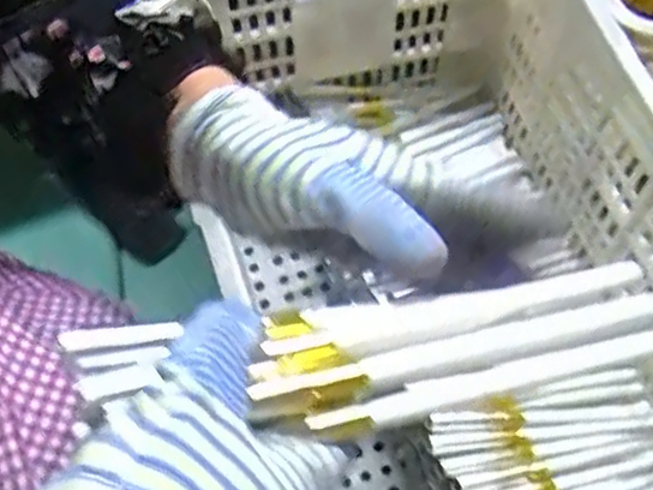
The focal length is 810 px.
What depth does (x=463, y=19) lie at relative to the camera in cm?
80.5

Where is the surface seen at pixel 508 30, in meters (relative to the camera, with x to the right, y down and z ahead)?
(0.171, -0.202, 0.751)

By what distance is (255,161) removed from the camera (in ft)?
1.07

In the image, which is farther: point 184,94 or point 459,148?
point 459,148

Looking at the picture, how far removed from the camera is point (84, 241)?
543 millimetres

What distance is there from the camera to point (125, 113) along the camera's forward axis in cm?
36.8

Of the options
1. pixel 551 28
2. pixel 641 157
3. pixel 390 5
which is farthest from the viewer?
pixel 390 5

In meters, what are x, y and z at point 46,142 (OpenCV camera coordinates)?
(-0.132, -0.048, 0.387)

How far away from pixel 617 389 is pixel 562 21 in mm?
321

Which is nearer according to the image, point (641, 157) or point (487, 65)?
point (641, 157)

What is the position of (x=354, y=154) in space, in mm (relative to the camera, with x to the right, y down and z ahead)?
(12, -37, 328)

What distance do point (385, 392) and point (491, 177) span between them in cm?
62.6

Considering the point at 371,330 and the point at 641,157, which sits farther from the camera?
the point at 641,157

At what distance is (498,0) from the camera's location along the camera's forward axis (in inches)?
29.38

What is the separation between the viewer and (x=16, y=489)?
0.34m

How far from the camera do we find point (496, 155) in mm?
848

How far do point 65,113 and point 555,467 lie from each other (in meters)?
0.48

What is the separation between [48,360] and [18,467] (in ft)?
0.16

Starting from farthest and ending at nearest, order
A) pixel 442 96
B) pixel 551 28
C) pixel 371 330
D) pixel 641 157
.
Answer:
pixel 442 96 → pixel 551 28 → pixel 641 157 → pixel 371 330

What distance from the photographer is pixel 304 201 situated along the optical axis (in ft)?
1.03

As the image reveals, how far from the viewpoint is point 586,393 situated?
2.285 ft

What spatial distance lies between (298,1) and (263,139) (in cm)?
43.8
